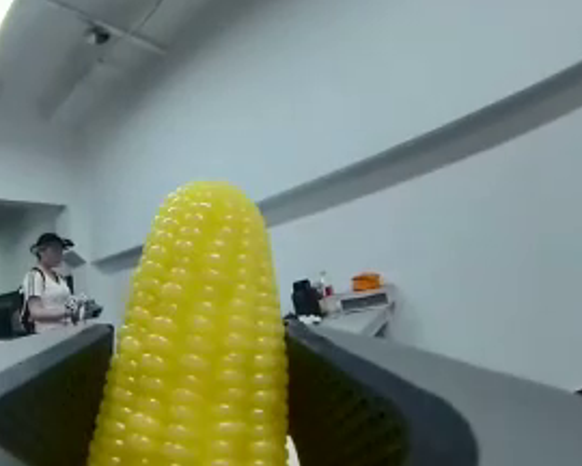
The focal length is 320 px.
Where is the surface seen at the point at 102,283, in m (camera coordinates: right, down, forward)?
(-1.899, 0.597, 3.029)

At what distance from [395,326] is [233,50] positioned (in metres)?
1.982

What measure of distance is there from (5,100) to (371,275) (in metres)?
3.702

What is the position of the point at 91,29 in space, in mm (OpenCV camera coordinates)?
(-1338, -1412, 1686)

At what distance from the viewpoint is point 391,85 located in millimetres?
1596

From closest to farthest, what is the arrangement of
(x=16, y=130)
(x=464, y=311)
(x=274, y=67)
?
(x=464, y=311), (x=274, y=67), (x=16, y=130)

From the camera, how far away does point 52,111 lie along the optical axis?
2.677m

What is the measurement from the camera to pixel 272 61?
189.3 cm

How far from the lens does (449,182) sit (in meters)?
1.603

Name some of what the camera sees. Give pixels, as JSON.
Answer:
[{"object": "corn cob", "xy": [188, 441]}]

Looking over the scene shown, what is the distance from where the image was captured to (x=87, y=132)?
2979 millimetres

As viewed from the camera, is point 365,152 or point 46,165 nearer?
point 365,152

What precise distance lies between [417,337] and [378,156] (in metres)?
0.930

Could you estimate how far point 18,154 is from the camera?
8.106 feet

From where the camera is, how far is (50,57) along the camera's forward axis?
2145 millimetres

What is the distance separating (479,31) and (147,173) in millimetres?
2465

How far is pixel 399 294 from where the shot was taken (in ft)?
5.743

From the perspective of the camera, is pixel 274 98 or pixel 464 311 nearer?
pixel 464 311
